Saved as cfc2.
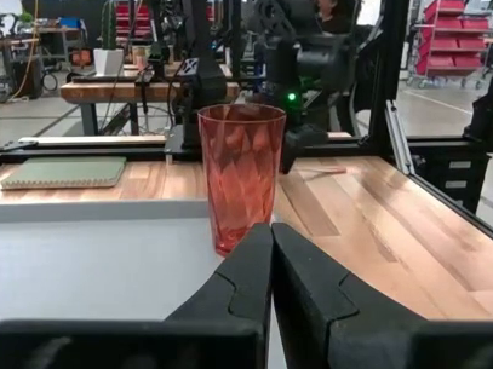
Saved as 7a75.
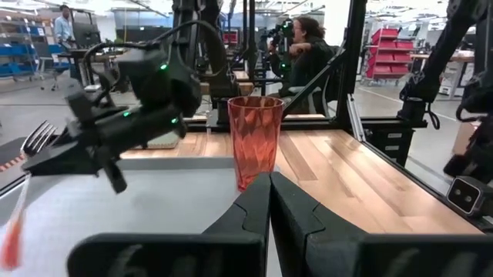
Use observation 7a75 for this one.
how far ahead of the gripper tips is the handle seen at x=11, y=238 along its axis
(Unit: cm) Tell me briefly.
Estimated 17.2 cm.
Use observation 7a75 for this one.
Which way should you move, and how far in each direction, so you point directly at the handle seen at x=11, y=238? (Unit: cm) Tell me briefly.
33.1 cm left and 18.4 cm down.
